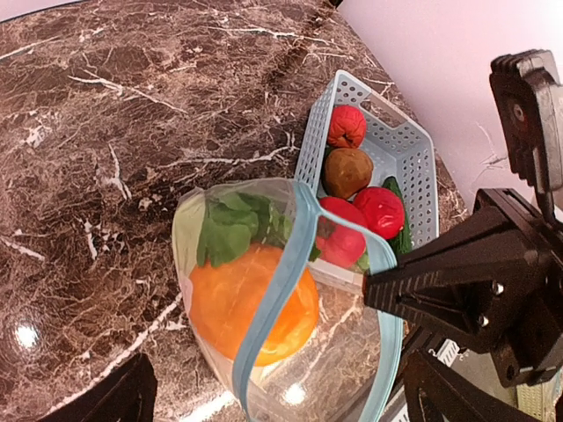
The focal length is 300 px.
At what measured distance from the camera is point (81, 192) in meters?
0.27

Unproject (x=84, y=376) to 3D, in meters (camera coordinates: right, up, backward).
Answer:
(-0.180, -0.156, -0.217)

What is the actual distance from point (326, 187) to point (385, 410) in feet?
1.08

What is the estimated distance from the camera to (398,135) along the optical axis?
47.3 centimetres

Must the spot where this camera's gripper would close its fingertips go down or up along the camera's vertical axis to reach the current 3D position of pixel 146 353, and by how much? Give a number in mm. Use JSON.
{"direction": "down", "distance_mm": 84}

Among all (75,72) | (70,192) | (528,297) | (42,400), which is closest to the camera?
(528,297)

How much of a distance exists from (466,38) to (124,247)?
2.477 ft

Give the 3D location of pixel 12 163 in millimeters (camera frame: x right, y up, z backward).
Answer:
(-285, 52, -240)

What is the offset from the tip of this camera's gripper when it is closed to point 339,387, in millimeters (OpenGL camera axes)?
(80, -166, -236)

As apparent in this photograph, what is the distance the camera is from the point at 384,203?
36.0 cm

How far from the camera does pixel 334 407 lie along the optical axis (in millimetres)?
315

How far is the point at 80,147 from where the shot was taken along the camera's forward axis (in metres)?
0.28

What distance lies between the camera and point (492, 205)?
13.3cm

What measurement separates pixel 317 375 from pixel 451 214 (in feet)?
1.47

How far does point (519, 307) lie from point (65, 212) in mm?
364

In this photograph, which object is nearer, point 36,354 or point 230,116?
point 36,354

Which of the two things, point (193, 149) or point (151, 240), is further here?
point (193, 149)

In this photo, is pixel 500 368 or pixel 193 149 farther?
pixel 193 149

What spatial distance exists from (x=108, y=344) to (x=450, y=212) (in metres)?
0.64

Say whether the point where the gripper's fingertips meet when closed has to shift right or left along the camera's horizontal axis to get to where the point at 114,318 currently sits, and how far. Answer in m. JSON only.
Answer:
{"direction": "left", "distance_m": 0.156}

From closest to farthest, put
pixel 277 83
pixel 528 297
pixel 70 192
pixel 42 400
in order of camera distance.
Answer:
pixel 528 297
pixel 42 400
pixel 70 192
pixel 277 83

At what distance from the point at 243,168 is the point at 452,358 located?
48.5 centimetres

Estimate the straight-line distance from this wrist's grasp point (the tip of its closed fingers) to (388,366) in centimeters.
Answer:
8.6

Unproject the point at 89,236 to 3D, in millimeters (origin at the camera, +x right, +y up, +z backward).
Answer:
(-185, -25, -263)

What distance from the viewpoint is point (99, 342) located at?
23.6 cm

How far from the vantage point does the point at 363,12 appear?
670 millimetres

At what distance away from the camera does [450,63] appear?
0.56 metres
